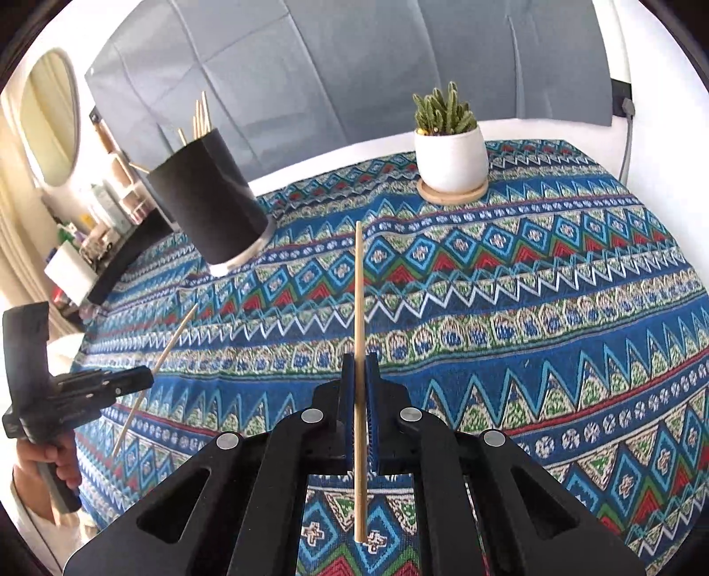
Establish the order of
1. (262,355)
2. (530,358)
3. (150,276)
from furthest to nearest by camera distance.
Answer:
(150,276), (262,355), (530,358)

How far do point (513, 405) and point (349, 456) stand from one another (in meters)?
0.11

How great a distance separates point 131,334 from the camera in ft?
1.06

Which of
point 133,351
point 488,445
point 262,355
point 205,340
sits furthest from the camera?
point 133,351

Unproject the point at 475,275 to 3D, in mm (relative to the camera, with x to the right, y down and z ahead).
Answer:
(93, -15, 195)

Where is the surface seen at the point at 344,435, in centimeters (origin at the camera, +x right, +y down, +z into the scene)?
(-0.3, 4.2, 7.4)

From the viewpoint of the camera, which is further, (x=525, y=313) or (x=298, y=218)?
(x=298, y=218)

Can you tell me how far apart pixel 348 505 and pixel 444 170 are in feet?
0.93

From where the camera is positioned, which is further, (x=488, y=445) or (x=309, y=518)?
(x=309, y=518)

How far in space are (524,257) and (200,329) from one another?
32.1cm

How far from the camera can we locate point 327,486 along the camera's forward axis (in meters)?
0.13

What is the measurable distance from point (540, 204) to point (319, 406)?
0.909 feet

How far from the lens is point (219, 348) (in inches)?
9.17

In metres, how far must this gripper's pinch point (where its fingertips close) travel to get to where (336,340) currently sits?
0.07

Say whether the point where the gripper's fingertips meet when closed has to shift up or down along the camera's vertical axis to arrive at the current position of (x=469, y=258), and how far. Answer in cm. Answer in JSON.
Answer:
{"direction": "up", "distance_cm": 6.7}

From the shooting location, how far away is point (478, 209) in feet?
0.80

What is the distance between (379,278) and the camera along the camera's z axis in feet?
0.73

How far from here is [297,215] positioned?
34.5 cm

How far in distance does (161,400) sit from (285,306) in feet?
0.55

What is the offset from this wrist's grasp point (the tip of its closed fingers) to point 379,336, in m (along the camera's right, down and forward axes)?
(0.017, -0.008, 0.058)

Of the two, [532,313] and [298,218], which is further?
[298,218]

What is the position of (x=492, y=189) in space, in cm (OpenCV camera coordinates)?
(15.4, -11.7, 26.0)

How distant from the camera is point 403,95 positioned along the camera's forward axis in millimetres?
383

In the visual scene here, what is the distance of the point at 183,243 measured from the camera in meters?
0.47

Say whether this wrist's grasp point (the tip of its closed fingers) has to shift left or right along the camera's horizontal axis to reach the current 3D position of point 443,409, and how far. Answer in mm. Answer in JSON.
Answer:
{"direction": "right", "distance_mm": 49}

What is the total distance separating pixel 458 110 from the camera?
0.21 meters

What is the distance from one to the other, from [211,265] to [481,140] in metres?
0.36
